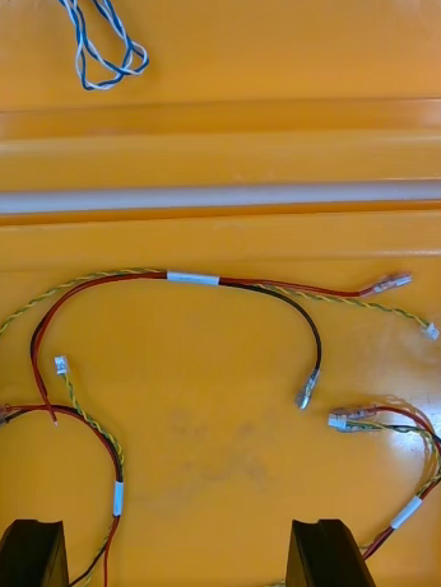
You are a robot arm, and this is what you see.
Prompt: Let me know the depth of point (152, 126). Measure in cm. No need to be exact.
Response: 16 centimeters

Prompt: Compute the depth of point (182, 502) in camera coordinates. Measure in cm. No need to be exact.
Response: 28 centimeters

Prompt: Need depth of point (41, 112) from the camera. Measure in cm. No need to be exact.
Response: 19 centimeters

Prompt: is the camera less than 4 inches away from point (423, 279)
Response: no

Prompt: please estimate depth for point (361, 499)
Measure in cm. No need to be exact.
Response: 28 centimeters

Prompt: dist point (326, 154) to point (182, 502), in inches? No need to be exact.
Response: 8 inches

